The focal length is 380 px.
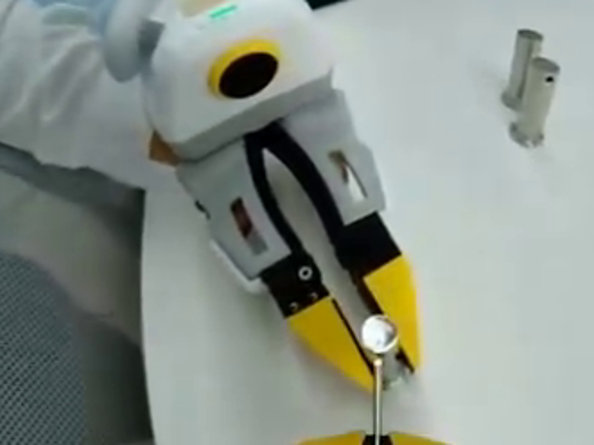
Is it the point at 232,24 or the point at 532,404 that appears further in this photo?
the point at 532,404

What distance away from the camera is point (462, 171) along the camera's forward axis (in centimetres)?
23.1

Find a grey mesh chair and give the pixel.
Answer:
(4, 424)

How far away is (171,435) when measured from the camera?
18.2cm

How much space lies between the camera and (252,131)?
171 mm

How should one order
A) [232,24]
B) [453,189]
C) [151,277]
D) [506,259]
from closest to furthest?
[232,24], [506,259], [453,189], [151,277]

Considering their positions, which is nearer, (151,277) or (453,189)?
(453,189)

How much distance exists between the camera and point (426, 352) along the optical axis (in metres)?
0.17

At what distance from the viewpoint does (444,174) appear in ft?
0.76

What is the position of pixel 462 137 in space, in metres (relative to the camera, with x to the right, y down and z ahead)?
(0.114, -0.063, 0.247)

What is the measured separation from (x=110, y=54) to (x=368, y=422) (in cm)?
19.5

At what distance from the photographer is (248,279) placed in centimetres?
15.7

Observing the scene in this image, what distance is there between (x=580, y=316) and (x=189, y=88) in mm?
215

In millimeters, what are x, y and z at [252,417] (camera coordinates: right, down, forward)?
(-26, 99, 178)

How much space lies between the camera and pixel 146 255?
25.9 cm

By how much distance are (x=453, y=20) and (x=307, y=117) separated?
0.29 metres

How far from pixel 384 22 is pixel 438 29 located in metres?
0.06

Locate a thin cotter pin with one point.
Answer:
(377, 402)

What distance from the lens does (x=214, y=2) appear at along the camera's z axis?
0.11m
